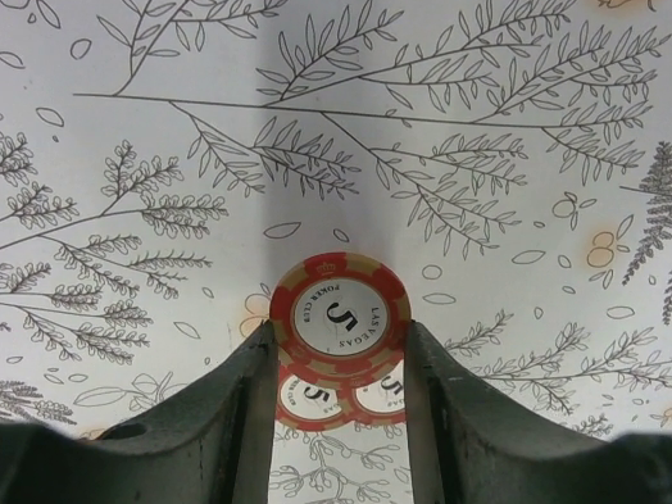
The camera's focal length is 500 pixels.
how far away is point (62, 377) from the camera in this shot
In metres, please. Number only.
0.180
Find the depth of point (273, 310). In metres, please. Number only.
0.139
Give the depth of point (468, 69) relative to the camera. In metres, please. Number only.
0.134
